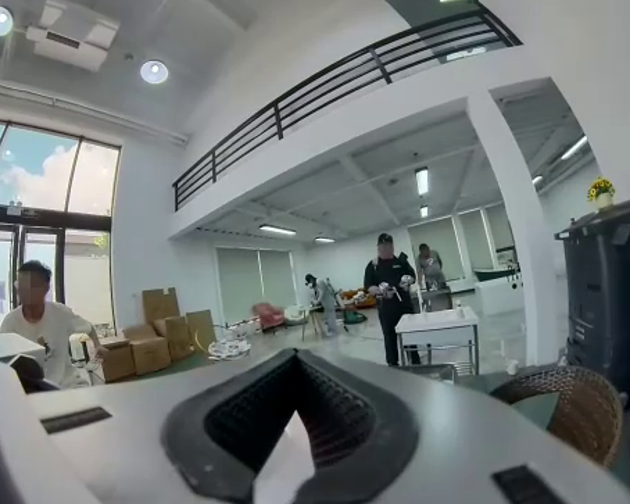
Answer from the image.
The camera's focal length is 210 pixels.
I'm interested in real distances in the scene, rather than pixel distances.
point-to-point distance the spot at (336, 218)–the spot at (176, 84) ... 16.0 ft
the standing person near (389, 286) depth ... 7.0 ft
